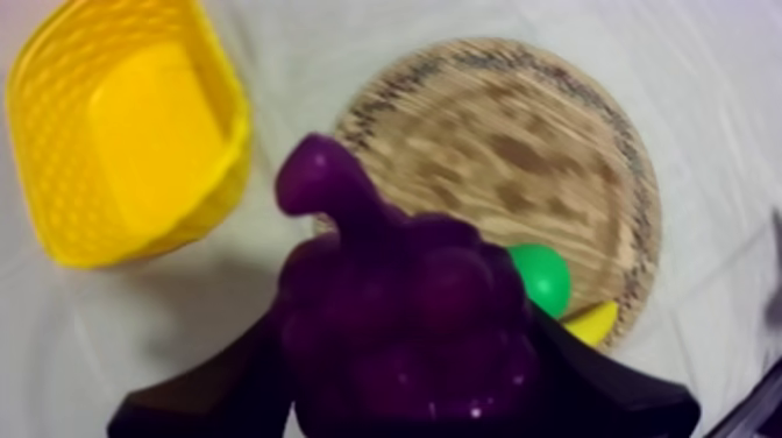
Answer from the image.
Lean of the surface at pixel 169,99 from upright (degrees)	89
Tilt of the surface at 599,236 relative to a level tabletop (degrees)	5
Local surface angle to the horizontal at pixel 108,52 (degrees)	81
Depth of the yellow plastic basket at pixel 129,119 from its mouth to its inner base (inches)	4
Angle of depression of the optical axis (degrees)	82
